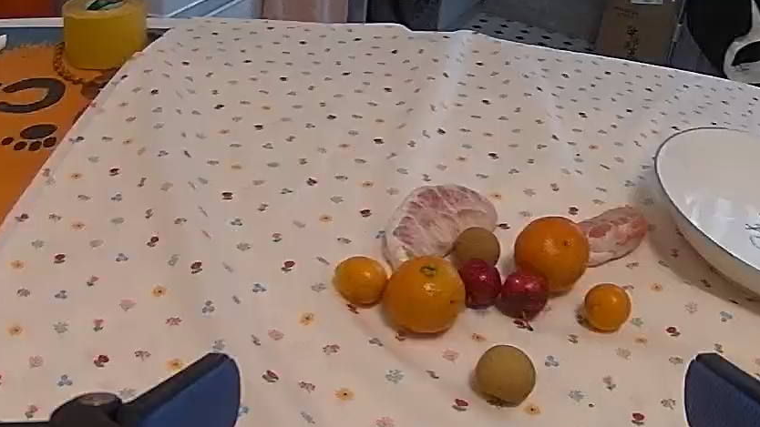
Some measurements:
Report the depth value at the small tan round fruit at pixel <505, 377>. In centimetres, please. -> Maybe 29.9 cm.
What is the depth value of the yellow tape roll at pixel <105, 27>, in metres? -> That's 0.512 m.
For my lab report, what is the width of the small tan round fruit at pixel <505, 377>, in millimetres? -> Close to 28 mm.
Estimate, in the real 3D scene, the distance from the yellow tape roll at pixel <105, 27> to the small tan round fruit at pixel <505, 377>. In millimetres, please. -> That's roughly 453 mm.
